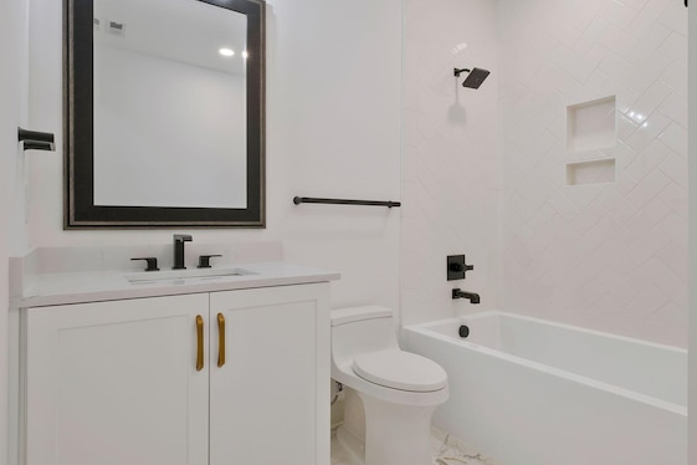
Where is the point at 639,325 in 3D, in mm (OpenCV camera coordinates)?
(1513, 481, 2123)

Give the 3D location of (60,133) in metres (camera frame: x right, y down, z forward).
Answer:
(-1.04, -0.36, 1.55)

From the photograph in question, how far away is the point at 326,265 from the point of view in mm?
2143

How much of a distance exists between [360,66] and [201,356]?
165cm

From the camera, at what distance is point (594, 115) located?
2.34 metres

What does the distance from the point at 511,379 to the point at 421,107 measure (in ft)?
5.12

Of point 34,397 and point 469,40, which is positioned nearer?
point 34,397

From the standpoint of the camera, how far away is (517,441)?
5.94 feet

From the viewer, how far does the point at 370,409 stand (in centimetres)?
181

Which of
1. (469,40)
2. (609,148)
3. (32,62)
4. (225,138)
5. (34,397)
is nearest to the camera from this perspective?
(34,397)

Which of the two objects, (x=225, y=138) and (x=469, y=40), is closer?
(x=225, y=138)

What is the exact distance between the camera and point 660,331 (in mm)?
2043

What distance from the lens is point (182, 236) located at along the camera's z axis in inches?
66.7

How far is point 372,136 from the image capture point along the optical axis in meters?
2.28

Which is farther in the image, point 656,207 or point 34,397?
point 656,207

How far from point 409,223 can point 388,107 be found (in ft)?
2.20

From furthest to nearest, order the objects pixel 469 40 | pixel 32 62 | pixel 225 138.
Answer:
pixel 469 40 > pixel 225 138 > pixel 32 62

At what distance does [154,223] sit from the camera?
1.71 meters

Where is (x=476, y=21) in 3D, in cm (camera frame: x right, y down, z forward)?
(86, -141, 273)

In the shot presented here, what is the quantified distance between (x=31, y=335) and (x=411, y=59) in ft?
7.16

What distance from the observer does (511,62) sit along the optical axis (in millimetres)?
2759

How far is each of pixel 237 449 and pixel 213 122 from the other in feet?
4.23

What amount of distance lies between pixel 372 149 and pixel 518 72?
1.25 metres
